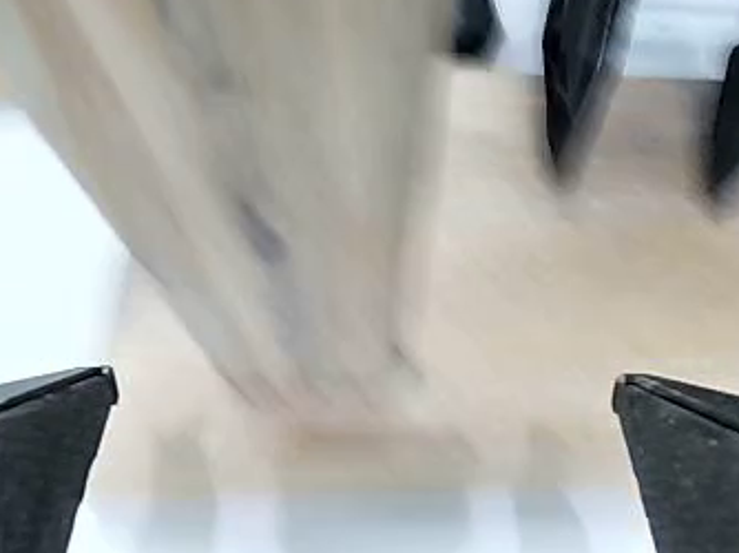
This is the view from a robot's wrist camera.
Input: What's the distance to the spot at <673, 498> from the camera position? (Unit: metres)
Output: 0.08
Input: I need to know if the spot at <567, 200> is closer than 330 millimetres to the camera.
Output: yes
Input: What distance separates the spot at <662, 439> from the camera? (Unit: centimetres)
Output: 8
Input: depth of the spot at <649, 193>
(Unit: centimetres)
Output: 20
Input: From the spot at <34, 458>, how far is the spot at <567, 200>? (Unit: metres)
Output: 0.16
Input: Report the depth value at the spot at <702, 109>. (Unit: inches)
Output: 9
